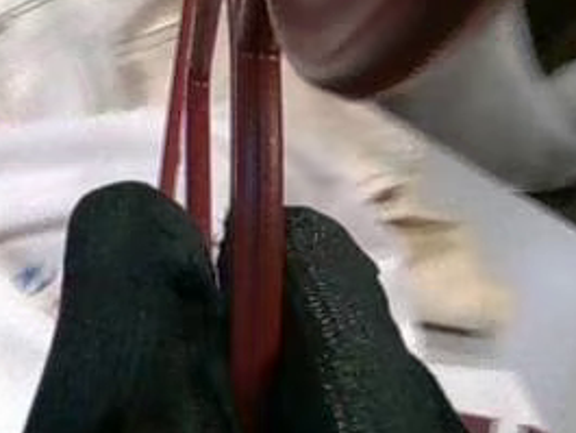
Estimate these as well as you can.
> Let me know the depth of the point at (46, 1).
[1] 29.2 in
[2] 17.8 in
2
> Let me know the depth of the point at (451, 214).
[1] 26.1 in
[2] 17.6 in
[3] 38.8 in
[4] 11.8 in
1
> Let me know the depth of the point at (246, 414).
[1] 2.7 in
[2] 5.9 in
1
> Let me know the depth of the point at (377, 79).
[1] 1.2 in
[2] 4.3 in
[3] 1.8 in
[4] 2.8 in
4
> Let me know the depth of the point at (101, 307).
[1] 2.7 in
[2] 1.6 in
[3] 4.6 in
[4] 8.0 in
1
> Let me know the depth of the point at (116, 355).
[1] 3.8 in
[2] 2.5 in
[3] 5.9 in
2
